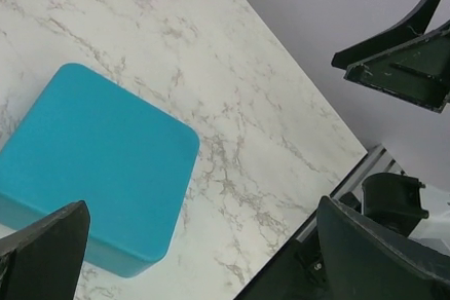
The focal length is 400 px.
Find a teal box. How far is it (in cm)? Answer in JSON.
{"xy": [90, 143], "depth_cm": 41.4}
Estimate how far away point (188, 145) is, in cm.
48.3
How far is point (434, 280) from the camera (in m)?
0.076
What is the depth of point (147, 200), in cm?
41.6
